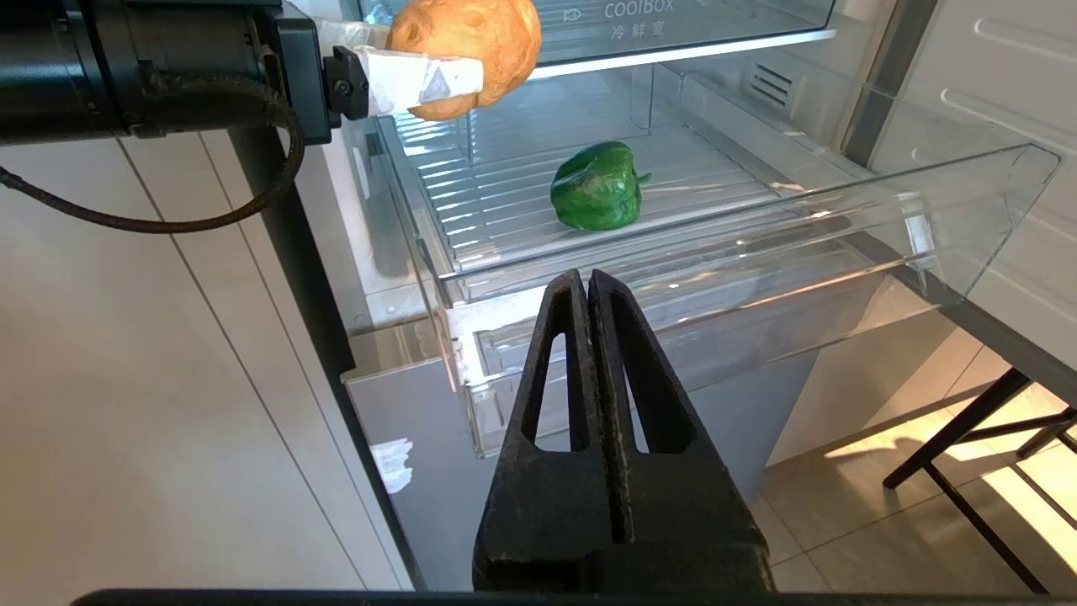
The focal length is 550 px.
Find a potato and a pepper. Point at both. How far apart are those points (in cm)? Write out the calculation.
Potato: pixel (488, 30), depth ≈ 27.7 cm
Pepper: pixel (596, 196), depth ≈ 50.7 cm
Gap in the image plane ≈ 8.9 cm
Depth gap = 50.7 - 27.7 = 23.0 cm
Total distance = sqrt(gap in the image plane^2 + depth gap^2) = sqrt(8.9^2 + 23.0^2) = 24.7 cm
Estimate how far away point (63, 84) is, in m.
0.209
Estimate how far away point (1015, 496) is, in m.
1.230
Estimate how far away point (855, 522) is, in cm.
118.8
